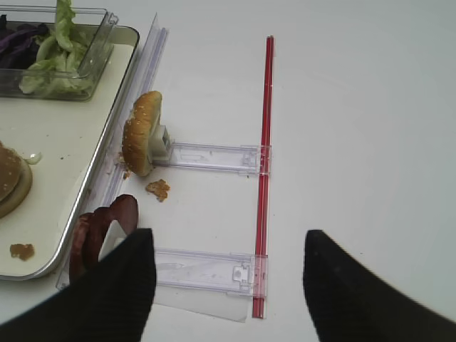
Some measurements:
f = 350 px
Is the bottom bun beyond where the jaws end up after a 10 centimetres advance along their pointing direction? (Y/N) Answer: Y
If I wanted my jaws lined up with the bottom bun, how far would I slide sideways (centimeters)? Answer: left 22
